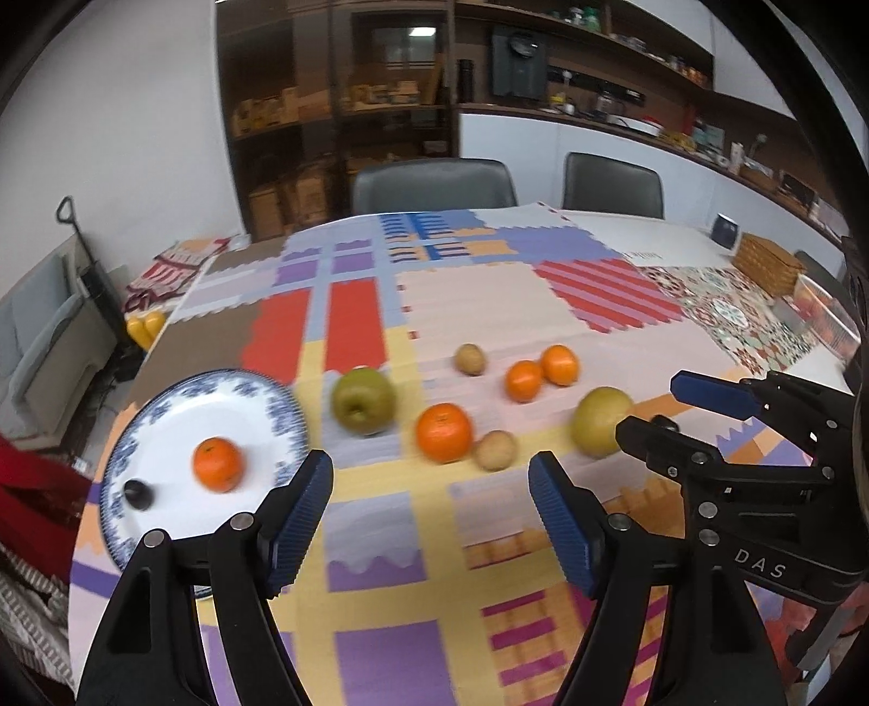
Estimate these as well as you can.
> I'm curious how wide the green apple seen at 363,395 is. Use cm.
I'd say 4.7 cm.
> I want the one farther from the camera, the blue-rimmed plate or the green apple seen at 363,395.
Probably the blue-rimmed plate.
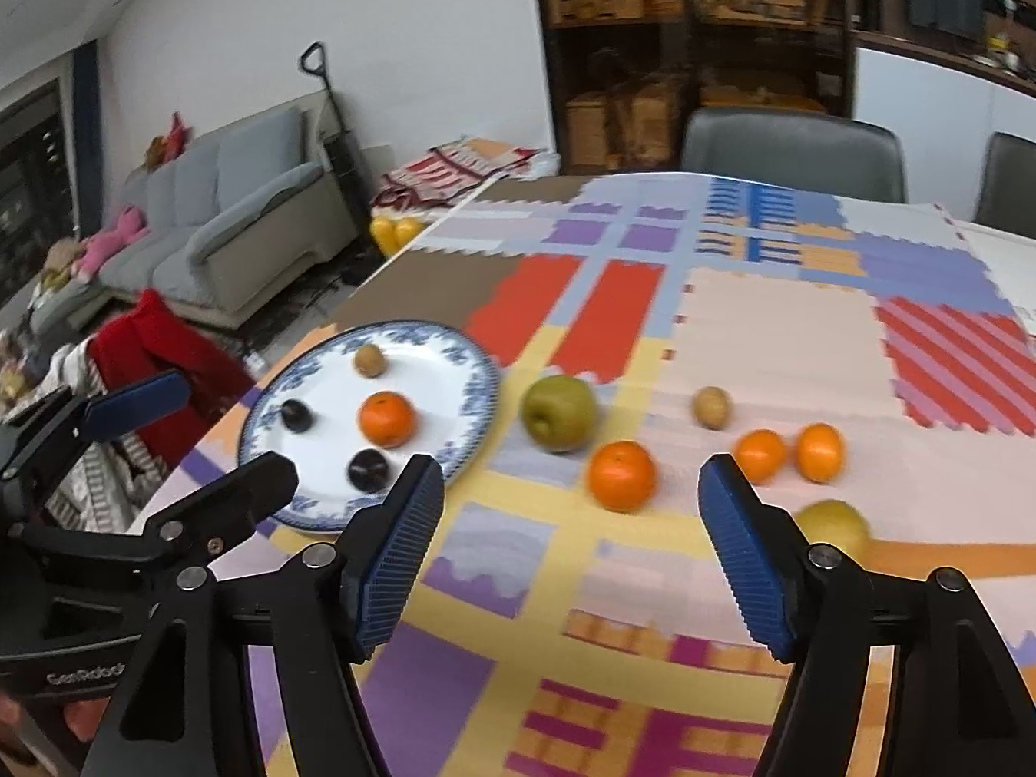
> I want the one farther from the camera, the blue-patterned white plate or the small brown fruit seen at 710,402.
Probably the blue-patterned white plate.
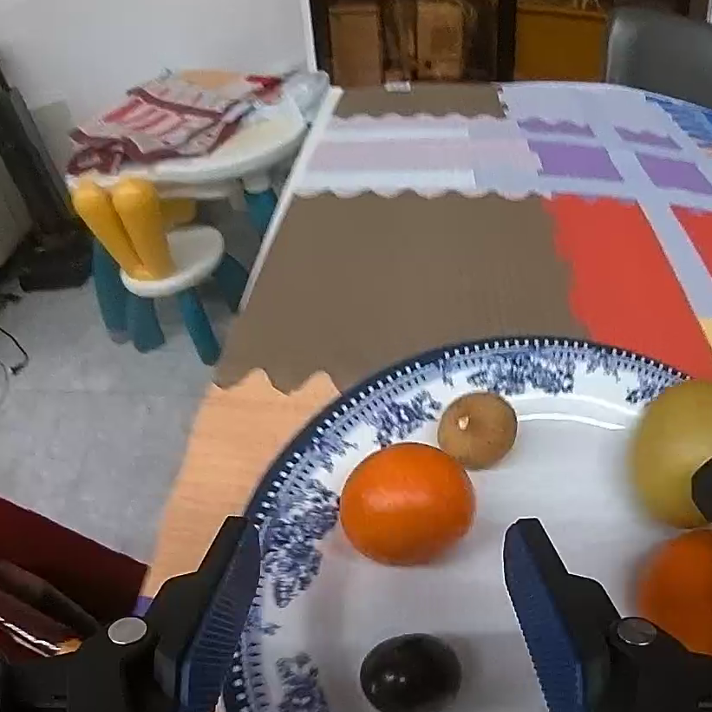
> I want the one farther from the camera, the orange seen at 409,499 or the brown kiwi seen at 476,432.
Probably the brown kiwi.
